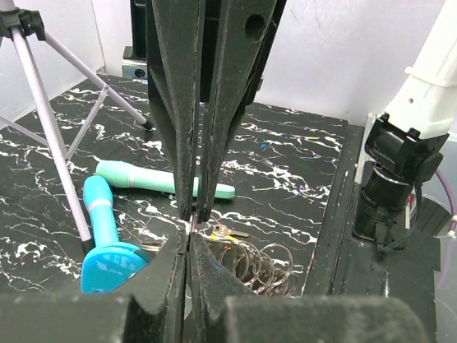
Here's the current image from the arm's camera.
Question: what's the forward distance to the small silver key at column 220, row 230 from the fingertips along the gripper's pointing direction
Tell me briefly.
Answer: It's 19.4 cm.

Question: From the tips of the fingers, how far is it to the tripod stand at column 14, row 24? Tell me briefly.
Answer: 40.9 cm, roughly.

Question: Which way is the small silver key at column 220, row 230, left or right of the gripper jaws? Answer in a sentence.
Answer: It's right for the small silver key at column 220, row 230.

